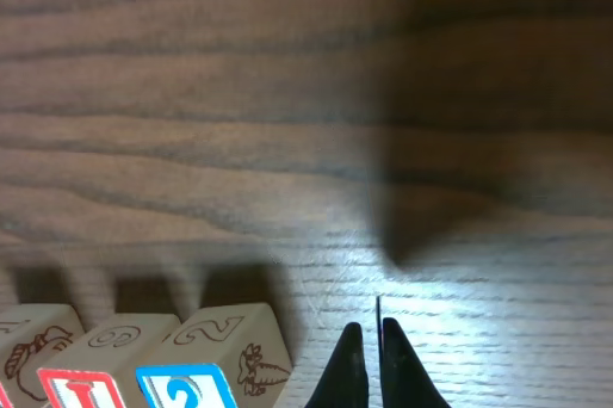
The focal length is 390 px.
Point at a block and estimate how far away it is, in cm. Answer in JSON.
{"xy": [212, 377], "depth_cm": 10.1}
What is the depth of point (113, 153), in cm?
12.2
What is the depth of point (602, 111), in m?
0.087
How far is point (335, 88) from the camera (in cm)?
9.9
